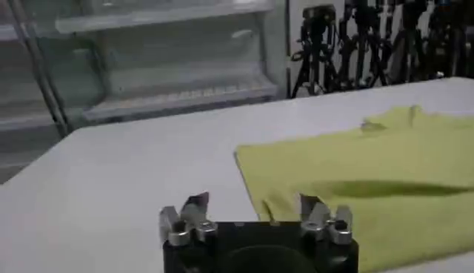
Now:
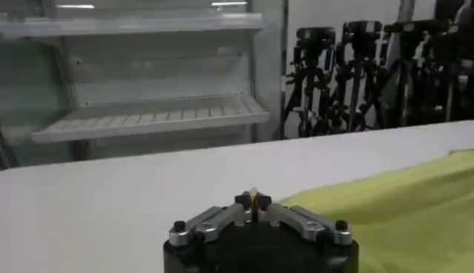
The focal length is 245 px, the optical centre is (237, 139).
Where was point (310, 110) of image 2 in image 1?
[317, 83]
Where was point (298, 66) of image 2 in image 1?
[304, 43]
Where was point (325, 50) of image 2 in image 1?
[327, 27]
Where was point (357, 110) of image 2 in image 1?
[362, 82]
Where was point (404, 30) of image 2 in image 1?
[406, 2]
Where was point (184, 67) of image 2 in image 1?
[202, 51]
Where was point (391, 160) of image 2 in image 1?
[369, 108]
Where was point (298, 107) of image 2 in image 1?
[307, 81]
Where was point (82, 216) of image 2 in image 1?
[142, 148]
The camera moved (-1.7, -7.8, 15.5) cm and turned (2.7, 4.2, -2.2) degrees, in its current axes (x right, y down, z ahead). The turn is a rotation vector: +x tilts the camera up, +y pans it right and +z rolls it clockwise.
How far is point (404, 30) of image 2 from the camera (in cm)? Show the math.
Match in image 1: (406, 2)
Lens distortion: small
Without the rotation = (406, 2) rotated by (-2.7, -4.2, 2.2) degrees = (382, 28)
Disparity in x = 382 - 404 = -22 px
Pixels from centre = 382 - 237 = 145 px
Depth = (focal length * move right - pixels from centre * move ahead) / disparity = (245 * (-1.7) - 145 * 15.5) / (-22) = (-416.5 - 2247.5) / (-22) = -2664 / (-22) = 121.1 cm
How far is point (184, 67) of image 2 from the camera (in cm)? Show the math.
Match in image 1: (202, 51)
Lens distortion: small
Without the rotation = (202, 51) rotated by (-2.7, -4.2, 2.2) degrees = (187, 61)
Disparity in y = 61 - 67 = -6 px, too small to triangulate
Estimated depth ~ 125.1 cm
